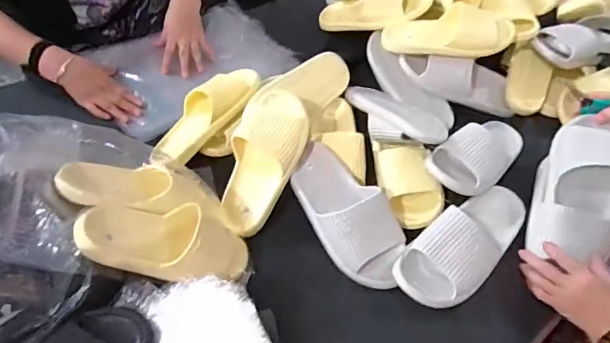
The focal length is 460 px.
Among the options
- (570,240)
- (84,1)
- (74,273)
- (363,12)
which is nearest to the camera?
(74,273)

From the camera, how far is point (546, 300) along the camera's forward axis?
2.193 feet

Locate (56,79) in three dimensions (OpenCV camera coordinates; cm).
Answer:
(-46.5, -17.2, 85.1)

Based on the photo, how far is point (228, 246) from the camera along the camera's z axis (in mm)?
662

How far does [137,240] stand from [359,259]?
1.040 feet

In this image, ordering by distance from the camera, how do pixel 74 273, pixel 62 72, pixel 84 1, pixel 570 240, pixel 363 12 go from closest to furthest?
pixel 74 273 → pixel 570 240 → pixel 62 72 → pixel 363 12 → pixel 84 1

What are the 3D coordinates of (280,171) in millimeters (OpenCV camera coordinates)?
(-39, 1, 732)

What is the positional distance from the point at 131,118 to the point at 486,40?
0.687 meters

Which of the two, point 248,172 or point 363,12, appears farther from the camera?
point 363,12

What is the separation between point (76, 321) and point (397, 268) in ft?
1.417

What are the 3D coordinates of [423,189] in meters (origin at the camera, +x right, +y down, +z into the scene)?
(0.202, 0.030, 0.776)

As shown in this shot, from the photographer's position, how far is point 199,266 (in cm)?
62.7

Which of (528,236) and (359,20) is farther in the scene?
(359,20)

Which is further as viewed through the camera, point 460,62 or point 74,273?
point 460,62

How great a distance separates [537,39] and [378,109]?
14.87 inches

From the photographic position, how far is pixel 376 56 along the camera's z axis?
938 mm

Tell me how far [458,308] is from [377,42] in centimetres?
54.0

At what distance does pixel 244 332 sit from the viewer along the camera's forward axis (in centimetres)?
55.0

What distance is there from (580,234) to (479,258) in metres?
0.180

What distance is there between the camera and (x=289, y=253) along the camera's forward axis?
71.4cm

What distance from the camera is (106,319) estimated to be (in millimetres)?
550

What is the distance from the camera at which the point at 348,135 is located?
0.821 m

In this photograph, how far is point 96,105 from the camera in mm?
867
